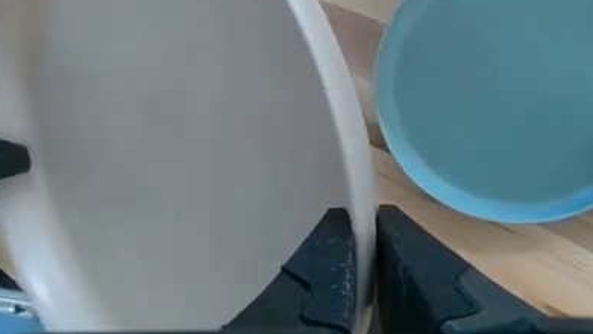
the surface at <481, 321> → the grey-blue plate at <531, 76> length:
30.4 centimetres
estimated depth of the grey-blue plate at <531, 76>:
32.1 centimetres
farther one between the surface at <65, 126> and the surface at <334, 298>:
The surface at <65, 126>
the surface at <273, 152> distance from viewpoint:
12.7 centimetres
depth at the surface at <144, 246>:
18.3 centimetres
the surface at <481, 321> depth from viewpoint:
6.0 centimetres
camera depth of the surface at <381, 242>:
9.0 centimetres
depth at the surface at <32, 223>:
21.2 centimetres
